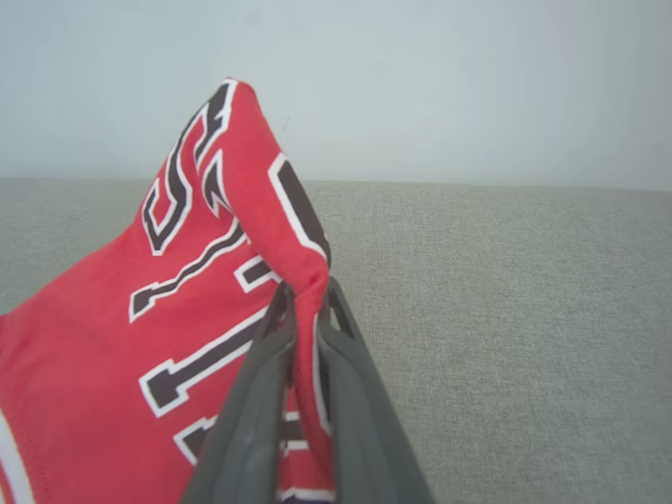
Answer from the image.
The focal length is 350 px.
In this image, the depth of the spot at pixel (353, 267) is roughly 9.4 inches.
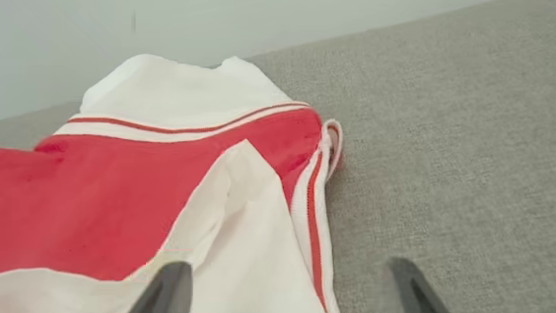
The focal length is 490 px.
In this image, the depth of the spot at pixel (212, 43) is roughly 21.4 inches.
